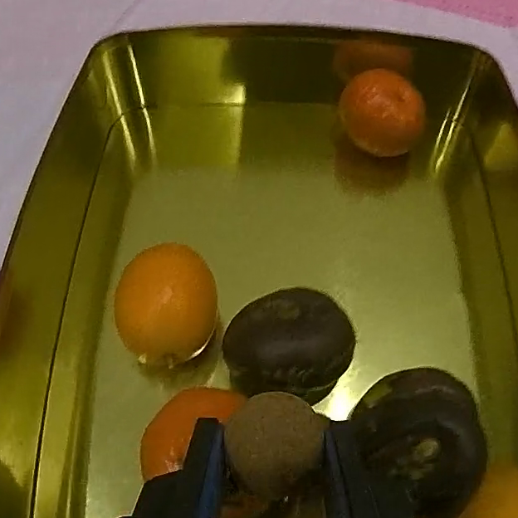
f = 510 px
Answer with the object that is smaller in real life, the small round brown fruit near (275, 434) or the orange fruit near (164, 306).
the small round brown fruit
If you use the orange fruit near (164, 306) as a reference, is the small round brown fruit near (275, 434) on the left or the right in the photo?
right
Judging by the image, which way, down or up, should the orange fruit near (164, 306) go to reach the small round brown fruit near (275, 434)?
down
